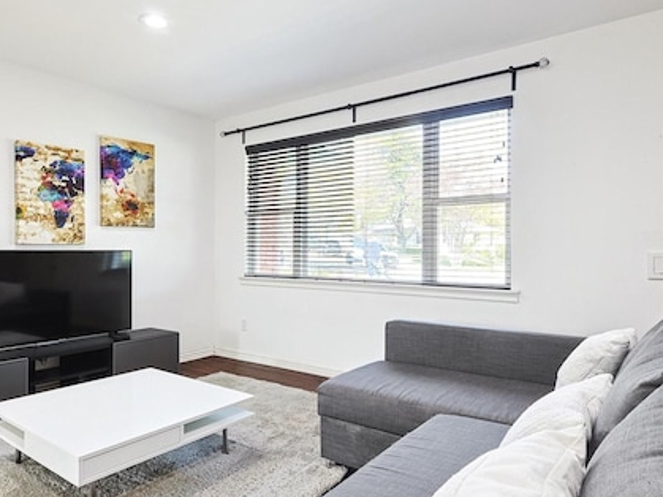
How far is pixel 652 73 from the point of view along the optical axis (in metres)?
2.94

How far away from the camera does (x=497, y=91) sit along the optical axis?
11.3 feet

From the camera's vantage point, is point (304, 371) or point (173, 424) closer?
point (173, 424)

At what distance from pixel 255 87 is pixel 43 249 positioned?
211 centimetres

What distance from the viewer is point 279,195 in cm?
460

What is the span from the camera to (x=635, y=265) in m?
3.01

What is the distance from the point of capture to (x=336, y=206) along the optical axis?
4.25 m

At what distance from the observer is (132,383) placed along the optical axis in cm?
274

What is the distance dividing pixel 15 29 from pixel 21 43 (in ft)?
0.76

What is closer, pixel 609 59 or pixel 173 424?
pixel 173 424

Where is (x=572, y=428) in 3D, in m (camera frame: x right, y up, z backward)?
(0.52, -0.39, -1.12)

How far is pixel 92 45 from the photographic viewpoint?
314cm

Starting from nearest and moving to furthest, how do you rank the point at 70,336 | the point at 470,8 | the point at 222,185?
the point at 470,8, the point at 70,336, the point at 222,185

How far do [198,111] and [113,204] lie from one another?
4.20ft

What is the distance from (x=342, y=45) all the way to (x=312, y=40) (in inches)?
8.3

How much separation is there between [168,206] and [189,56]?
64.3 inches

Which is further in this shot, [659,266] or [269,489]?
[659,266]

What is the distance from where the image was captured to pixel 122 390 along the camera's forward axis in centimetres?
261

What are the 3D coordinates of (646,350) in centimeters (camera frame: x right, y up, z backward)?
(100, -33, -165)

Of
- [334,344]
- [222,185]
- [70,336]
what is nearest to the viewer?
[70,336]

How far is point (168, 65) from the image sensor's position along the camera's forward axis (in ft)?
11.5

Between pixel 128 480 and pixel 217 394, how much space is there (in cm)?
56

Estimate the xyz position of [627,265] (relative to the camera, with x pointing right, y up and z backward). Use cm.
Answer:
(172, -10, -303)
